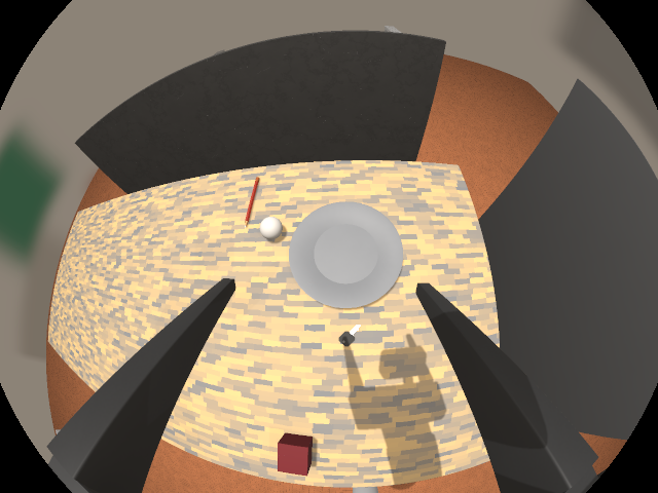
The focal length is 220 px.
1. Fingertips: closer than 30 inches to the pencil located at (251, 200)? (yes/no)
Yes.
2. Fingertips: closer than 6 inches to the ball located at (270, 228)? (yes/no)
No.
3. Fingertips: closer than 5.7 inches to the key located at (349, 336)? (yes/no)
No.
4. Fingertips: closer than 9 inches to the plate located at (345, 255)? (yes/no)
No.
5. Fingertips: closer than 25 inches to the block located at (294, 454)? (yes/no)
Yes.
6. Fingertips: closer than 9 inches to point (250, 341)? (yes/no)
No.
